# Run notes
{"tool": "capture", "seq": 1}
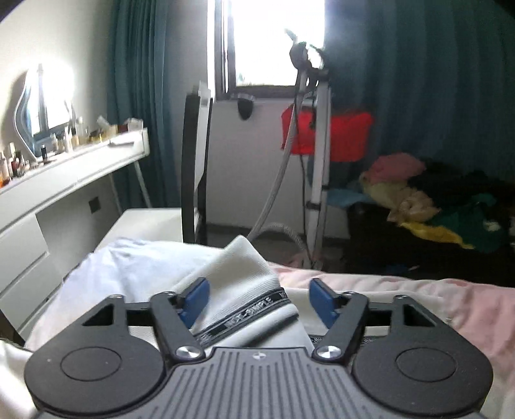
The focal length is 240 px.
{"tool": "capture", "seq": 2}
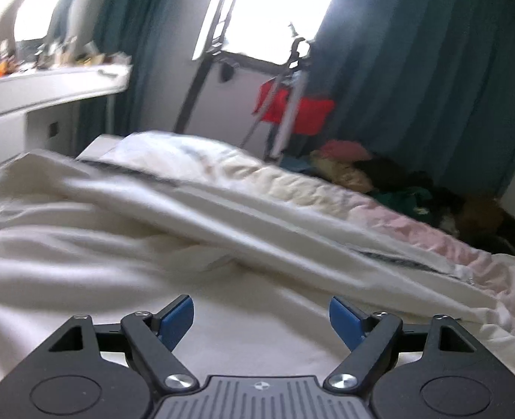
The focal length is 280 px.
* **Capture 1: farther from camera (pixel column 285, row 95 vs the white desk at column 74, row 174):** Pixel column 285, row 95.
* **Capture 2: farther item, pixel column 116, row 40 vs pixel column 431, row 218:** Pixel column 116, row 40.
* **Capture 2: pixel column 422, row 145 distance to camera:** 1461 millimeters.
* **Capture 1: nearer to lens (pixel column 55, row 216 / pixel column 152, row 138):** Pixel column 55, row 216.
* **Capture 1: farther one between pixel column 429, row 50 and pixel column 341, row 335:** Pixel column 429, row 50.
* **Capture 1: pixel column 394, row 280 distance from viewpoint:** 291 millimeters.
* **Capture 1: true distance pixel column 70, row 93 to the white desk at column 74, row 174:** 680 millimeters.
